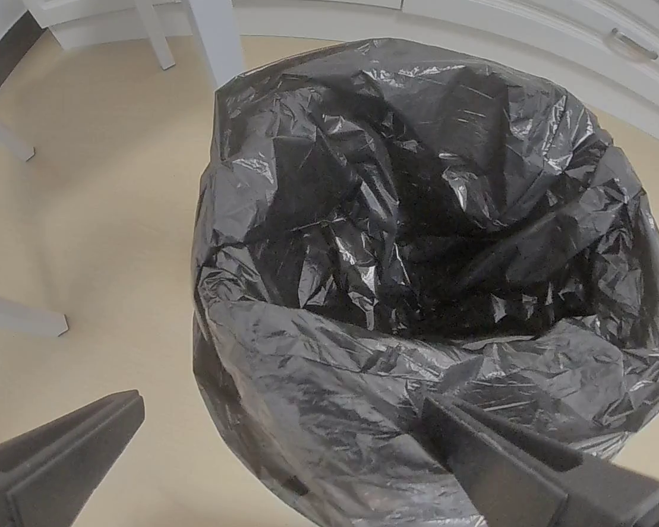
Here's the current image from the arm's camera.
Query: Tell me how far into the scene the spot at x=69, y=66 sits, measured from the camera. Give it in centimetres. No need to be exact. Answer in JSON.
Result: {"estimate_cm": 47}
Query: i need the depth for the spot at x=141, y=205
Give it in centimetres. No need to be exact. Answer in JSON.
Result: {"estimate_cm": 38}
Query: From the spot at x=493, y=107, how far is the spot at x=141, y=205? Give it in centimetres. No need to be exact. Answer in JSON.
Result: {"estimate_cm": 42}
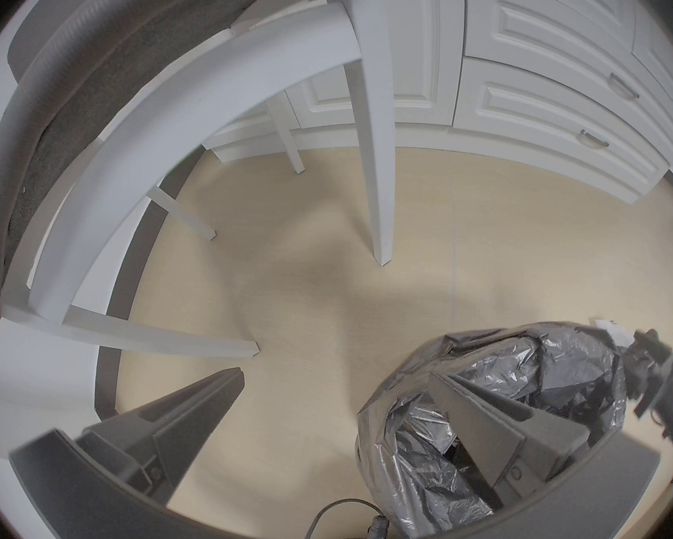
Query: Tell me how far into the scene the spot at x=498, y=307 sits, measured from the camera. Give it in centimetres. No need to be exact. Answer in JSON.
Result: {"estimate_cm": 33}
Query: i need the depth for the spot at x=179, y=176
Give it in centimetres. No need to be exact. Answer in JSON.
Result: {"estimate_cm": 70}
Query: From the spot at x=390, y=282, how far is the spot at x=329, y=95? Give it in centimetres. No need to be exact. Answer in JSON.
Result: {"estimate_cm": 46}
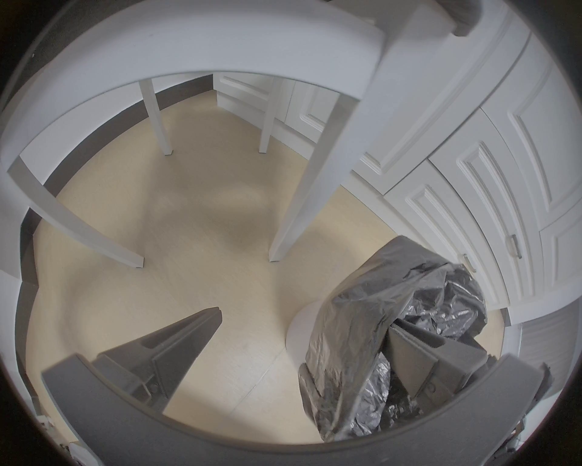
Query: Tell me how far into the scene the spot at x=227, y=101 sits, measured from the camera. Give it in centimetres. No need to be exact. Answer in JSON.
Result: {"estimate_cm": 52}
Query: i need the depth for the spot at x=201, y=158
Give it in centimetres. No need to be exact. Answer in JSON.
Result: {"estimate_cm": 44}
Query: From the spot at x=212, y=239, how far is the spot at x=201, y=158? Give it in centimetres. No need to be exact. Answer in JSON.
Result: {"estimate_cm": 29}
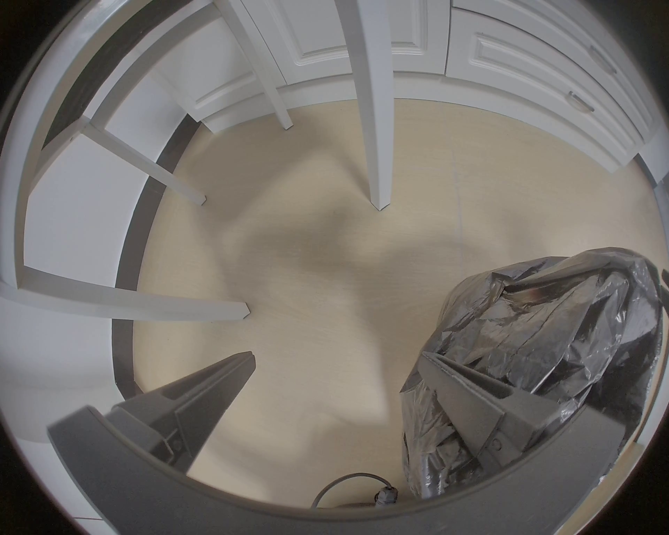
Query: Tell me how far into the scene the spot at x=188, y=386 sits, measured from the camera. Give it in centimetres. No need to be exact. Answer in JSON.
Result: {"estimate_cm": 5}
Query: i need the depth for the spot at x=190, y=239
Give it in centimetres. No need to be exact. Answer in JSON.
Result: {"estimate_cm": 43}
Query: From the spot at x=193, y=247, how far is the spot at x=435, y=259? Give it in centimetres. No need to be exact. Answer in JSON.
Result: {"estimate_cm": 57}
